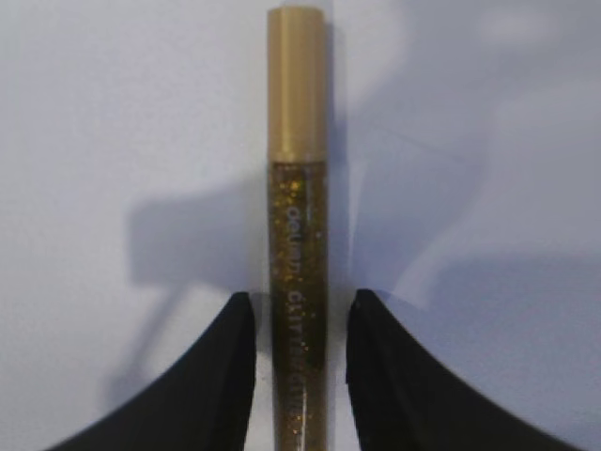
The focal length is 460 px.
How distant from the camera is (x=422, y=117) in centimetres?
11.4

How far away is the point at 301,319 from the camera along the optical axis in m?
0.110

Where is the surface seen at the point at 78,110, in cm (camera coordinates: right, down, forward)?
(-5.8, -2.5, 11.9)

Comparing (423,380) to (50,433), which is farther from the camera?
(50,433)

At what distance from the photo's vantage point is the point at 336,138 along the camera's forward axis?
11.6cm

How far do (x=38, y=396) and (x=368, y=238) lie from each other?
0.108m

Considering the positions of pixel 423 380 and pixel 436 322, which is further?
pixel 436 322

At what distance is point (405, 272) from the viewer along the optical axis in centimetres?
12.3

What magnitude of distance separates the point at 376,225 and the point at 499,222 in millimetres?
31

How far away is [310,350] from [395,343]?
0.029 m

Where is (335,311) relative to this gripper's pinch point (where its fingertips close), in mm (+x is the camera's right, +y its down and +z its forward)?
(10, 3, 5)

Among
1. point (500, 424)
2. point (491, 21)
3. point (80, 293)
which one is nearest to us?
point (500, 424)

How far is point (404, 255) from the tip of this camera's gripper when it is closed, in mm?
31

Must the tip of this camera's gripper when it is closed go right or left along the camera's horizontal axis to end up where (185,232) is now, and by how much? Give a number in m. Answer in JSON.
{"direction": "left", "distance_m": 0.030}

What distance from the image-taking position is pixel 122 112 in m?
0.119

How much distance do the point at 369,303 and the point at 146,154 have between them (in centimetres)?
6.8

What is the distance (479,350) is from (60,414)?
12.3cm

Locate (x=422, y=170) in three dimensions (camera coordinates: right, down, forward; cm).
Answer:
(3.0, -1.0, 11.7)

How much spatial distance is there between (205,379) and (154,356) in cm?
6.2

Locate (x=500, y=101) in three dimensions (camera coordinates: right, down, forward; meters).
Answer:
(0.048, -0.026, 0.113)

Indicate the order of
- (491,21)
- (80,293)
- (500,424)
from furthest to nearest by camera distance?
(80,293) → (491,21) → (500,424)

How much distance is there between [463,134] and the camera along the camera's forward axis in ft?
0.377

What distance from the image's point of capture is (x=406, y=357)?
8.5 centimetres

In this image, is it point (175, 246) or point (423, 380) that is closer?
point (423, 380)

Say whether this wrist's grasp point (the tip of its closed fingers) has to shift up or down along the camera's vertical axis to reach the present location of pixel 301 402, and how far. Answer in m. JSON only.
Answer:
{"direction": "down", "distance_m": 0.022}

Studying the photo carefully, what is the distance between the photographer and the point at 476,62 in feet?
0.364

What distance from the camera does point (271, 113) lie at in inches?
4.11
